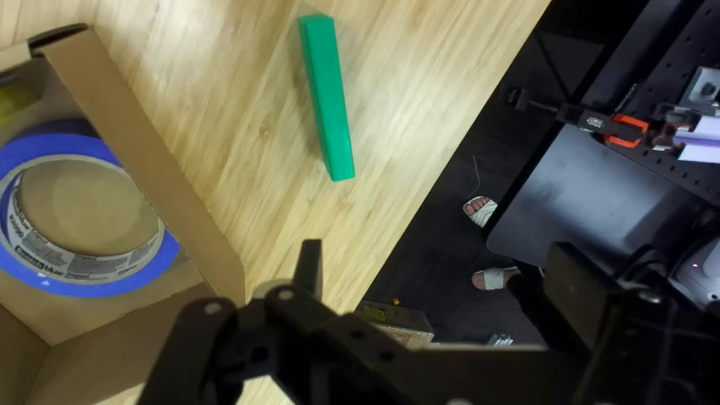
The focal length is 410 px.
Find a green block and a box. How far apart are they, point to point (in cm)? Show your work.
Green block: pixel (327, 98), depth ≈ 22.1 cm
Box: pixel (143, 152), depth ≈ 20.5 cm
Gap across the image ≈ 9.5 cm
Depth gap = 22.1 - 20.5 = 1.6 cm
Straight-line distance = √(gap across the image² + depth gap²) = √(9.5² + 1.6²) = 9.6 cm
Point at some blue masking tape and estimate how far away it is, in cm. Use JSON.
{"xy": [62, 144], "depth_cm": 20.2}
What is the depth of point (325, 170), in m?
0.276
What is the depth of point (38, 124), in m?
0.219
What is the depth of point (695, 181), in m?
0.489
